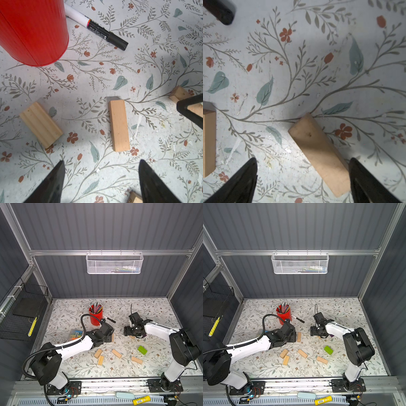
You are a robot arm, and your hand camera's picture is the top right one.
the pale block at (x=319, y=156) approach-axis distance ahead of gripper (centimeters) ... 1.0
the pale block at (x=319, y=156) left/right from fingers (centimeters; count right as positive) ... 1.6
